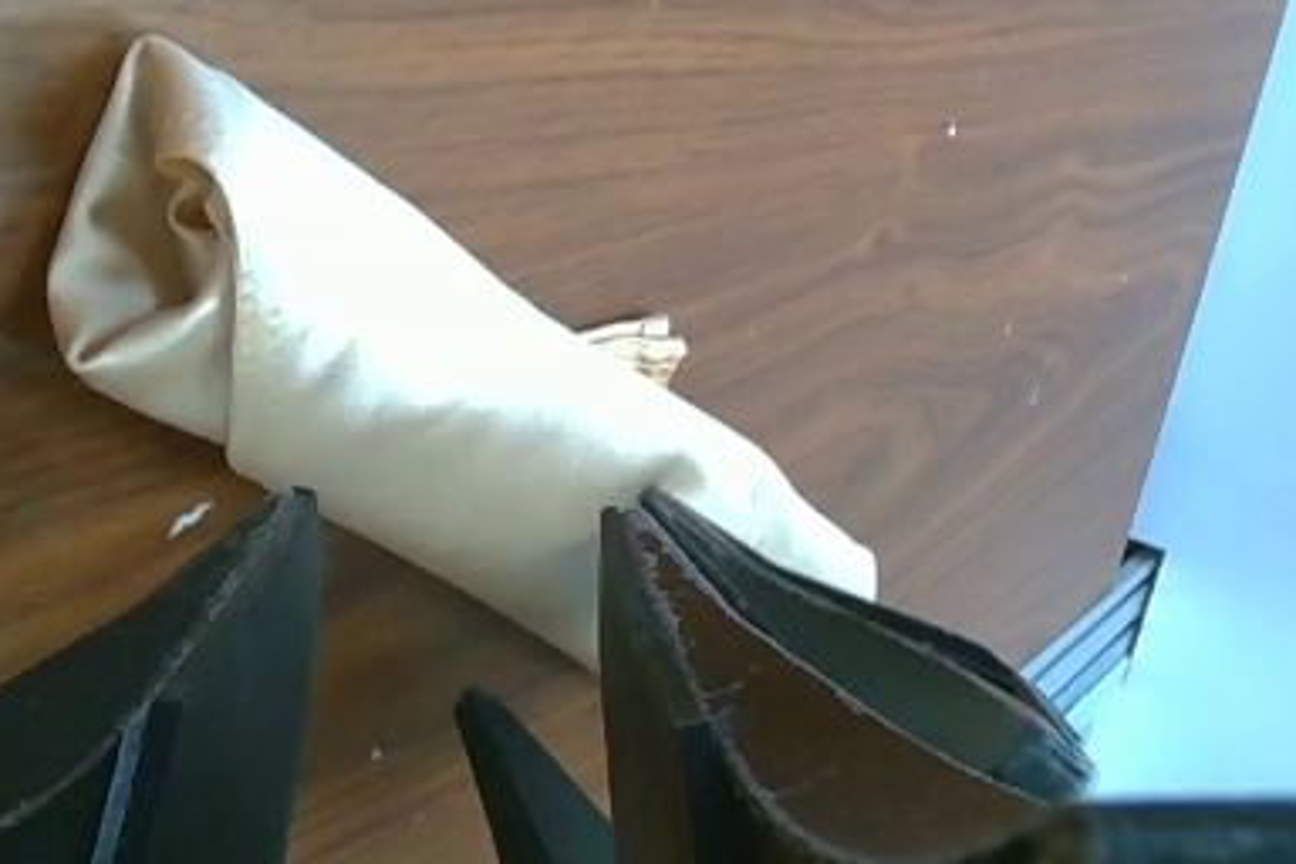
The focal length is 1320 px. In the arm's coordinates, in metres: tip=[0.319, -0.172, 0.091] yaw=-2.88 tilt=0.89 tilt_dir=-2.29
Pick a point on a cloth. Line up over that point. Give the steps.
Cloth: pixel (248, 288)
Spot straight below the gripper: (141, 355)
Error right in the picture ≈ 0.014 m
Error up in the picture ≈ 0.009 m
Picture right, in the arm's axes = (cos(yaw), sin(yaw)) = (cos(-2.88), sin(-2.88)) = (-0.966, -0.259)
Picture up, in the arm's axes = (-sin(yaw), cos(yaw)) = (0.259, -0.966)
Move = error right · picture right + error up · picture up = 0.014 · (-0.966, -0.259) + 0.009 · (0.259, -0.966) = (-0.011, -0.012) m
Goal = tip + move = (0.319, -0.172) + (-0.011, -0.012) = (0.308, -0.184) m
Length of the move = √((-0.011)² + (-0.012)²) = 0.016 m
Already lined up (within 0.02 m)? 0.016 < 0.02, so yes
